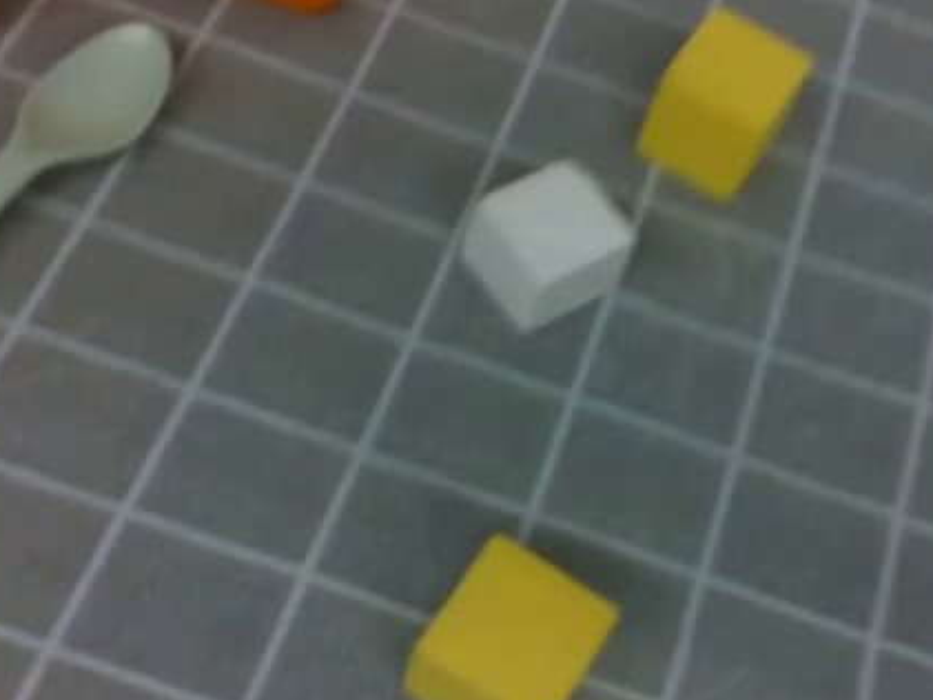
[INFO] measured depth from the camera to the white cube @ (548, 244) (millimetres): 376
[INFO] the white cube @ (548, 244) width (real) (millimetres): 43
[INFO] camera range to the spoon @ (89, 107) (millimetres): 402
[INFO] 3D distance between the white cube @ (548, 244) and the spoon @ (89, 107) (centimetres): 14.5
